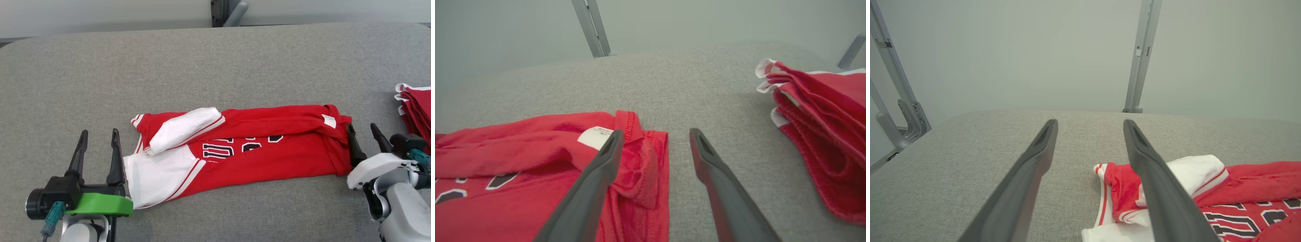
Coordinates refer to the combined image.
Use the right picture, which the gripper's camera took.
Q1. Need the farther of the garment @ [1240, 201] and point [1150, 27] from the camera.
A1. Of the garment @ [1240, 201] and point [1150, 27], the one sitting further away is point [1150, 27].

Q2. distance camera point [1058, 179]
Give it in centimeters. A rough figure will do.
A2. Relative to the camera, point [1058, 179] sits at a depth of 24cm.

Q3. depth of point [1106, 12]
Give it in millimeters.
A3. The distance from the camera to point [1106, 12] is 581mm.

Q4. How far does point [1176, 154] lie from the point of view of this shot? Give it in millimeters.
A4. Seen from the camera, point [1176, 154] lies at a depth of 292mm.

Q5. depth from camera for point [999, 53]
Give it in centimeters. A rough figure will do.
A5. The camera is separated from point [999, 53] by 65cm.

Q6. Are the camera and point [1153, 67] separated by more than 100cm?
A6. No.

